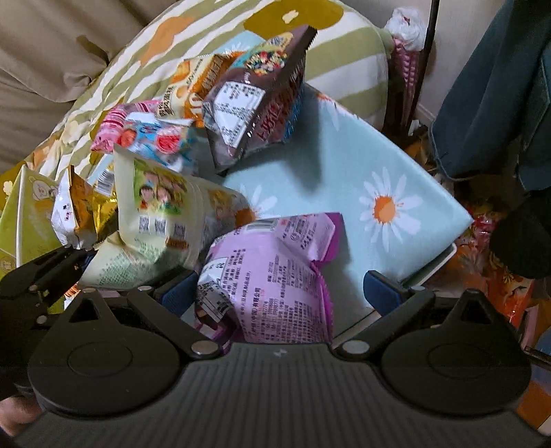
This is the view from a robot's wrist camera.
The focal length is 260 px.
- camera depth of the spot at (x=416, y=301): 3.0 in
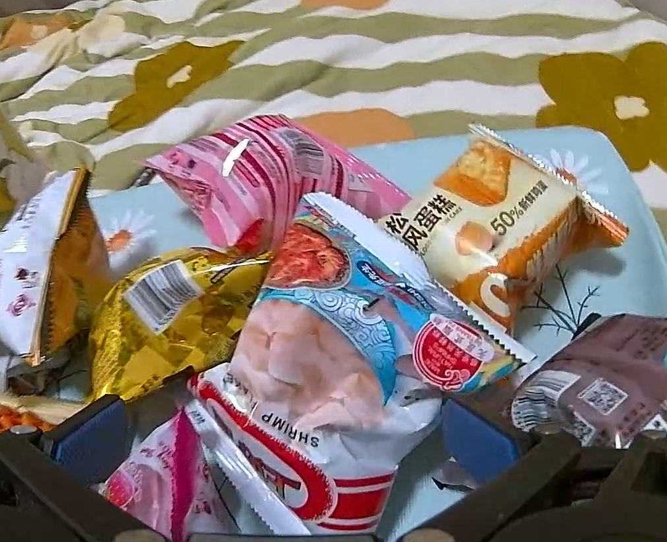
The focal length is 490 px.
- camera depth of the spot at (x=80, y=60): 34.4 in
